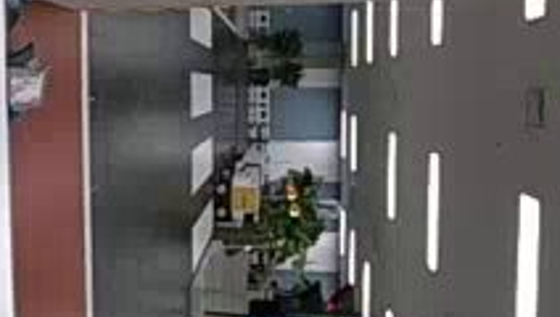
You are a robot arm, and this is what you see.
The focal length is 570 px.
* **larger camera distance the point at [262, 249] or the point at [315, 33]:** The point at [315, 33]
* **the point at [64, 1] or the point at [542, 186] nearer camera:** The point at [64, 1]
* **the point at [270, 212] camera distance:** 9.54 m
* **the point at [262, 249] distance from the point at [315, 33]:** 4.10 m
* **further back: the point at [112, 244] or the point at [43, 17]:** The point at [112, 244]
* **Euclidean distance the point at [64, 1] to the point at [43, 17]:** 0.12 m
